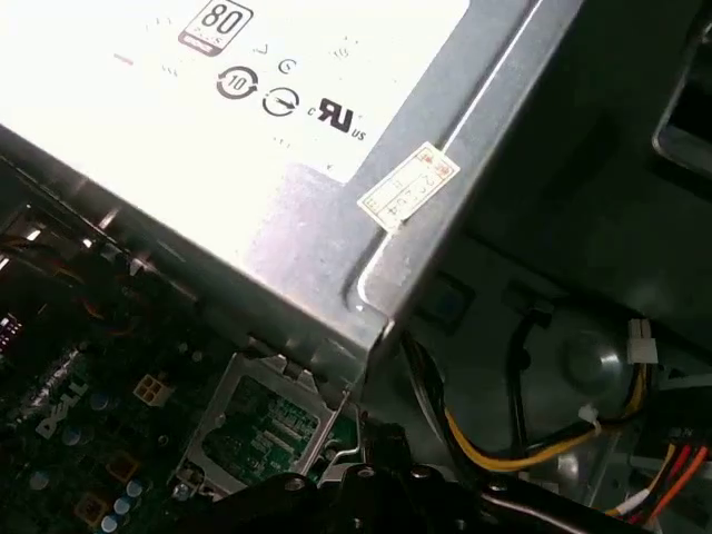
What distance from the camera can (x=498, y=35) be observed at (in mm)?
74

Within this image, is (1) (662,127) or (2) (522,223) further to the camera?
(2) (522,223)

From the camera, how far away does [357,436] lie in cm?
18.5

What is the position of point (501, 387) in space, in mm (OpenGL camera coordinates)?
(67, -53, -202)

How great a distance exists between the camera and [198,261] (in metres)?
0.080

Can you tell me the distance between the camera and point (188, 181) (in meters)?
0.066

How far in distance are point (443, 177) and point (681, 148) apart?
40mm

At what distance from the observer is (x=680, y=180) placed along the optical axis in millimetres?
74

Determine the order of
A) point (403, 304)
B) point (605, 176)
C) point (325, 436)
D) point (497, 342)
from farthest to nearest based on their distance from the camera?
point (497, 342), point (325, 436), point (605, 176), point (403, 304)

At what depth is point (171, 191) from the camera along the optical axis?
0.215 ft

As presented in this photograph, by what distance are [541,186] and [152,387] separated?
173mm

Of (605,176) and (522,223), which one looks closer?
(605,176)

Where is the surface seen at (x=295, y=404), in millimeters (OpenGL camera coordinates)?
(-26, -56, -186)

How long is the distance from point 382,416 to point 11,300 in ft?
0.548

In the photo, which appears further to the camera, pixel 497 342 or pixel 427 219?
pixel 497 342

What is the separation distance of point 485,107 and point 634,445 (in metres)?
0.184

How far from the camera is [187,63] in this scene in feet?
0.238

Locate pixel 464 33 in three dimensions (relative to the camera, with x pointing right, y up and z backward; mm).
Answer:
(18, 41, -74)

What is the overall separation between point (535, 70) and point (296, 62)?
0.040 m

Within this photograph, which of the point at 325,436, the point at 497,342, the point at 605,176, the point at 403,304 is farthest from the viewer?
the point at 497,342

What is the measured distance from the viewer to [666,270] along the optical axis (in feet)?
0.527

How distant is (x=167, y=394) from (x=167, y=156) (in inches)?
5.87

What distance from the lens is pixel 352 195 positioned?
0.065 metres
